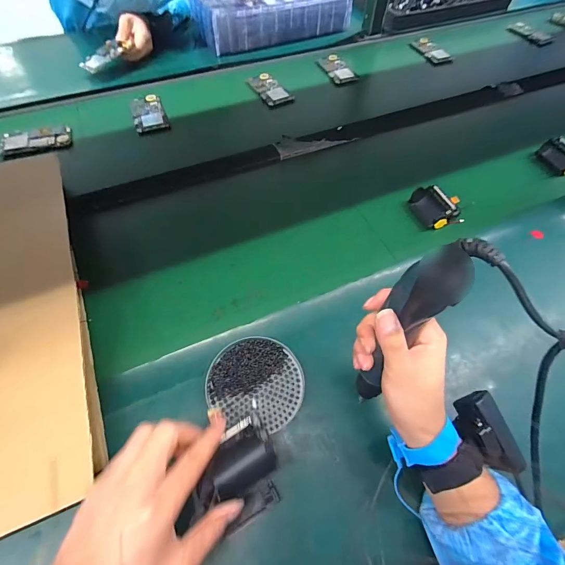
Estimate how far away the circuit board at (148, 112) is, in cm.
68.5
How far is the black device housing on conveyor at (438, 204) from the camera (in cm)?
54.9
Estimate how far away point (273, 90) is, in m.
0.739
